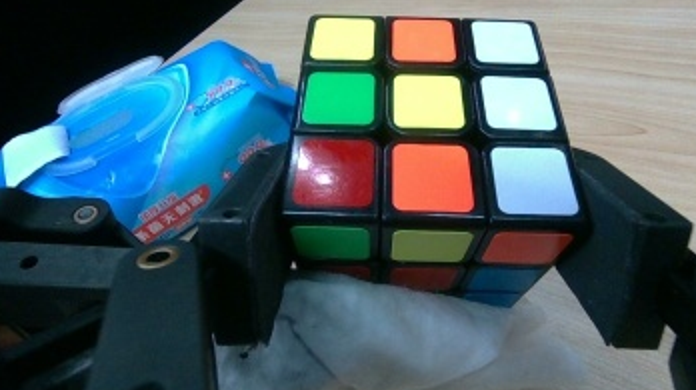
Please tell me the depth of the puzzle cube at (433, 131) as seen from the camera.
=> 0.077 meters
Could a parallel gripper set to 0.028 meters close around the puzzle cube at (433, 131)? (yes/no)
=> no
